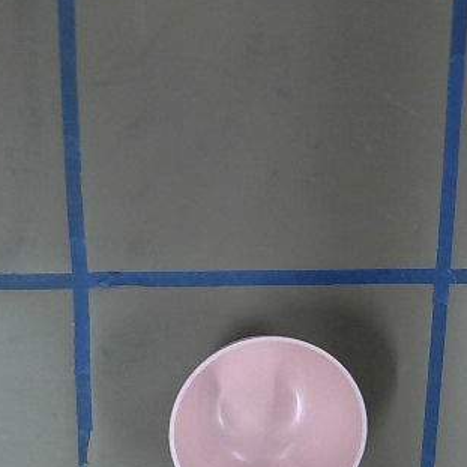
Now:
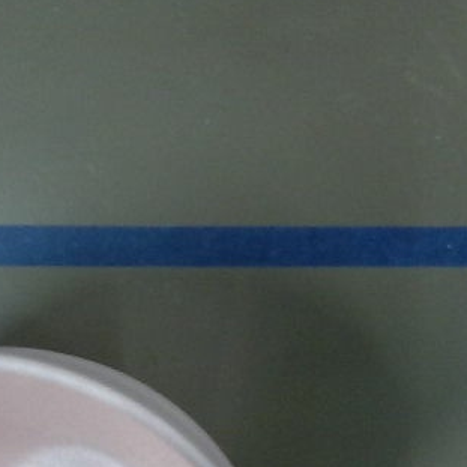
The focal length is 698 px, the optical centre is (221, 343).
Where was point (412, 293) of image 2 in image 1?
[389, 293]
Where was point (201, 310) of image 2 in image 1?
[309, 301]
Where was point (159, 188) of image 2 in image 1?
[295, 256]
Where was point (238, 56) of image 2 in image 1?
[325, 208]
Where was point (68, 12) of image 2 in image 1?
[264, 194]
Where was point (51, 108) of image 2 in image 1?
[256, 227]
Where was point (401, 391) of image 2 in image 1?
[385, 332]
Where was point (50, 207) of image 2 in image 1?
[254, 263]
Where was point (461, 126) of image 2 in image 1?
[406, 232]
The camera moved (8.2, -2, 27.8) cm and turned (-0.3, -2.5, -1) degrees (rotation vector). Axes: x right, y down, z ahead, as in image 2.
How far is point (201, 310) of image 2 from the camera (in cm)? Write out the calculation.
Match in image 1: (309, 301)
Lens distortion: small
With the camera's turn undone = (309, 301) rotated by (0.3, 2.5, 1) degrees = (341, 299)
Disparity in x = 341 - 201 = 140 px
Pixels from centre = 341 - 221 = 120 px
Depth = (focal length * move right - pixels from centre * move ahead) / disparity = (698 * 8.2 - 120 * 27.8) / 140 = (5723.6 - 3336) / 140 = 2387.6 / 140 = 17.1 cm
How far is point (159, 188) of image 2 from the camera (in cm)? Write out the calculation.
Match in image 1: (295, 256)
Lens distortion: small
With the camera's turn undone = (295, 256) rotated by (0.3, 2.5, 1) degrees = (328, 253)
Disparity in x = 328 - 159 = 169 px
Pixels from centre = 328 - 221 = 107 px
Depth = (focal length * move right - pixels from centre * move ahead) / disparity = (698 * 8.2 - 107 * 27.8) / 169 = (5723.6 - 2974.6) / 169 = 2749 / 169 = 16.3 cm
